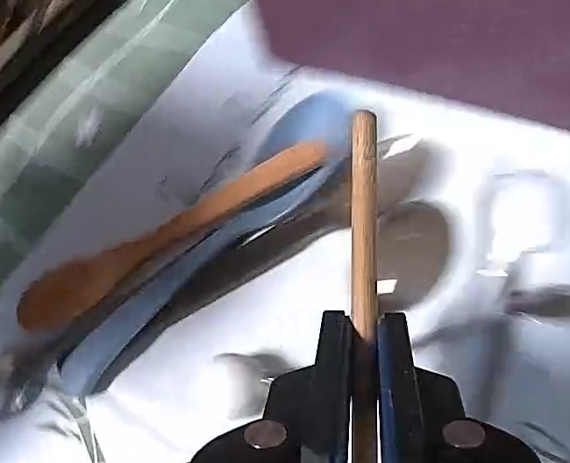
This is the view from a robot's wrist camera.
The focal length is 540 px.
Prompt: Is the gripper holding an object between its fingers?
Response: Yes, a wooden stick.

Prompt: Tell me how far into the scene the surface at column 498, row 46 sits, measured from the camera.
Response: I'd say 18.5 cm.

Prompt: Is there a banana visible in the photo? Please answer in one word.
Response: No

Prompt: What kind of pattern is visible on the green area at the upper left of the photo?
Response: Pale lines or stripes

